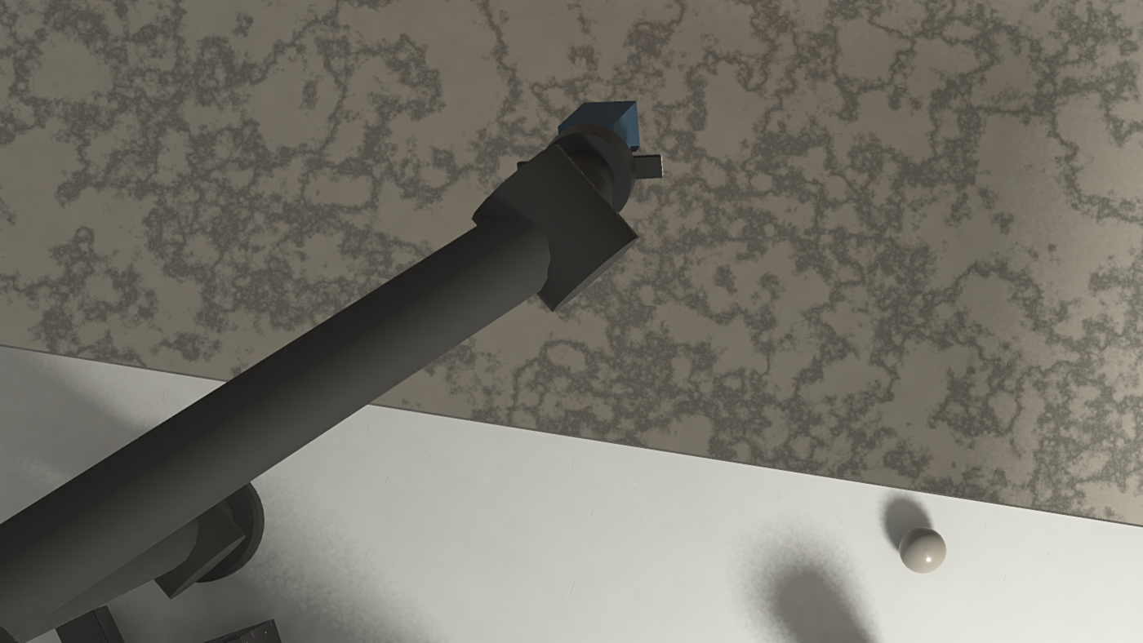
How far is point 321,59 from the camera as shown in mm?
2454

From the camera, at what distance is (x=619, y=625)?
1.659 metres

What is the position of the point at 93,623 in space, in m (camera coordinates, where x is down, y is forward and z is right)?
(0.253, 1.611, -0.399)

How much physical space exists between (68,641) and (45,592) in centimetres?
53.7

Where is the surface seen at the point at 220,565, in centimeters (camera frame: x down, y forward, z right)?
(20.6, 162.9, -29.6)

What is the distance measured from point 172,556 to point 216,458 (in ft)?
1.041

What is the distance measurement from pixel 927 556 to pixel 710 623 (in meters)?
0.193

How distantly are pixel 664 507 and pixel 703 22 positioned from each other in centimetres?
96.2

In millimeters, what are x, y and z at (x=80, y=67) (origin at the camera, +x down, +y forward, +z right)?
(-323, 2454, -625)

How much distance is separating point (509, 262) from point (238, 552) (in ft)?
1.655

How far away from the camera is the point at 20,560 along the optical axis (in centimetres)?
109.2

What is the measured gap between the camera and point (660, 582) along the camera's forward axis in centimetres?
166.2

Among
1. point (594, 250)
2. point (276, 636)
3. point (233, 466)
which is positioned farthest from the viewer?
point (276, 636)

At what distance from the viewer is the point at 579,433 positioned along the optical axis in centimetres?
242.1

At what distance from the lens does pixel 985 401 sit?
242.3 centimetres

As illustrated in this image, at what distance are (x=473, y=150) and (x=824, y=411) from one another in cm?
55.2

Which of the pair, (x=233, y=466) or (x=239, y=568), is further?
(x=239, y=568)

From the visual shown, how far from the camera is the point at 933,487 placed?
241.5 centimetres

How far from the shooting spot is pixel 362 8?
2458 mm

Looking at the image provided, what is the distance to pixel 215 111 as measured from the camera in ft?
8.037

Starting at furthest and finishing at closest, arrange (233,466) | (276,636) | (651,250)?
1. (651,250)
2. (276,636)
3. (233,466)

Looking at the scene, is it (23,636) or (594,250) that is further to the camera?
(594,250)
